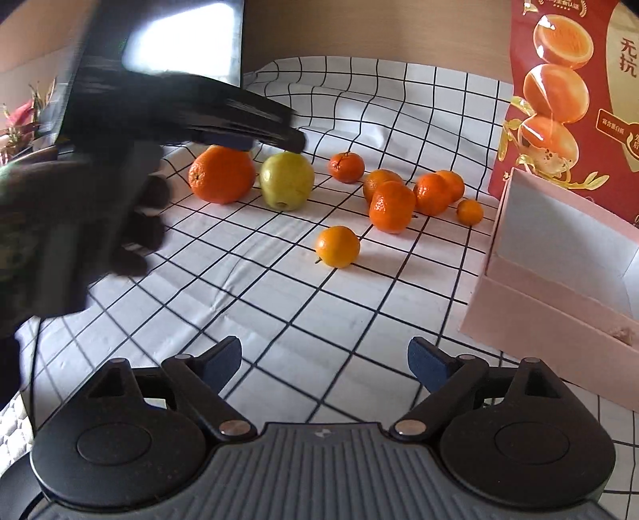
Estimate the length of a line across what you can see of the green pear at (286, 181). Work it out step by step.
Physical span: about 5.6 cm
Opposite edges: (259, 181), (314, 181)
Span in pixels = 314 - 259 = 55 px
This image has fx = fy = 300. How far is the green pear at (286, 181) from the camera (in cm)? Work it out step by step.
Distance from the camera = focal length * physical span / span in pixels = 300 * 5.6 / 55 = 30.5 cm
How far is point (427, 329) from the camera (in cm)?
19.3
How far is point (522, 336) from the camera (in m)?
0.154
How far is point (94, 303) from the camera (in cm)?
21.0
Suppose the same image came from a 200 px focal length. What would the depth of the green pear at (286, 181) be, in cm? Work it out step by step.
Distance from the camera = focal length * physical span / span in pixels = 200 * 5.6 / 55 = 20.4 cm
